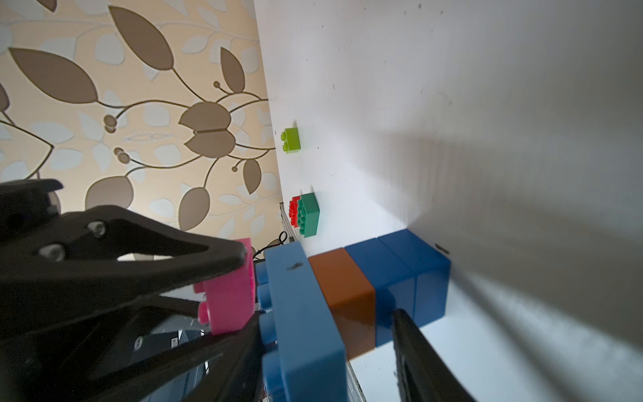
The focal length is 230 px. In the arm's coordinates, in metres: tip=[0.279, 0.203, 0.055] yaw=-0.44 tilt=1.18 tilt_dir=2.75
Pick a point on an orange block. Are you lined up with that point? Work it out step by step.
Orange block: pixel (348, 298)
Spot straight below the gripper: (426, 285)
Gap right in the image ≈ 0.008 m, ignoring height (the point only appears left of the landing spot because of the viewpoint)
Gap up in the image ≈ 0.024 m, ignoring height (the point only appears below the landing spot because of the viewpoint)
Image right, in the arm's axes = (cos(yaw), sin(yaw)) = (cos(-0.44), sin(-0.44)) = (0.905, -0.426)
Image up, in the arm's axes = (-sin(yaw), cos(yaw)) = (0.426, 0.905)
Move = gap right × image right + gap up × image up = 0.008 × (0.905, -0.426) + 0.024 × (0.426, 0.905) = (0.017, 0.018) m
New position = tip + move = (0.279, 0.203) + (0.017, 0.018) = (0.296, 0.221) m
Distance to move = √(0.017² + 0.018²) = 0.025 m
Lined up (within 0.02 m)? 0.025 ≥ 0.02, so no
